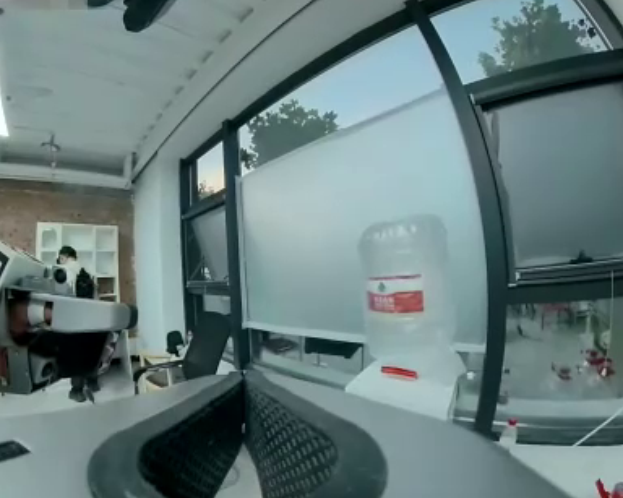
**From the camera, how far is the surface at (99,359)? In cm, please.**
Its depth is about 18.3 cm.

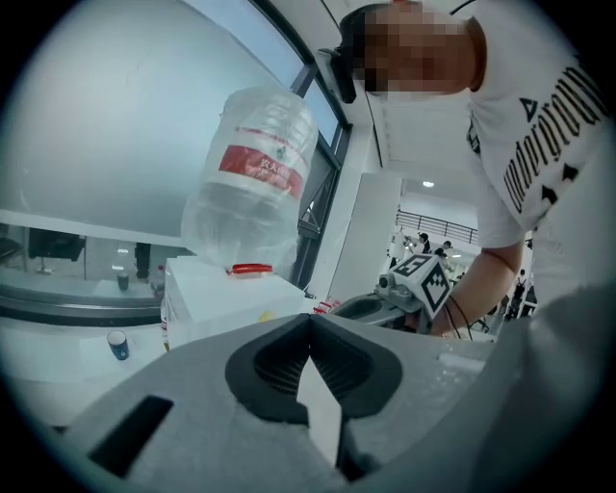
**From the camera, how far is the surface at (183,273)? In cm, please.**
Its depth is about 25.0 cm.

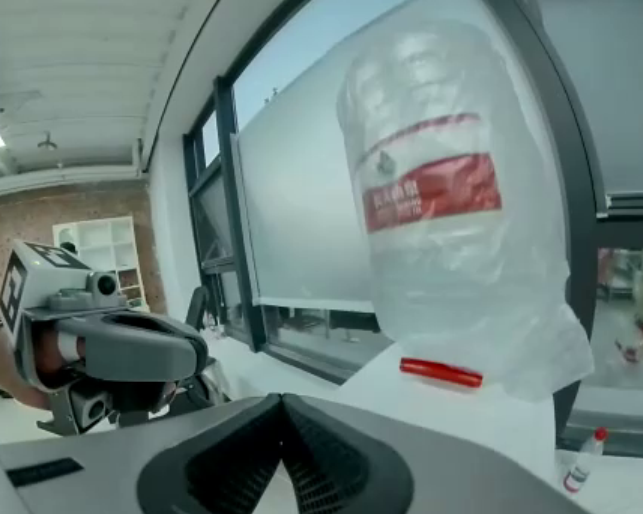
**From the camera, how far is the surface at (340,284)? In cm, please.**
Its depth is about 111.9 cm.

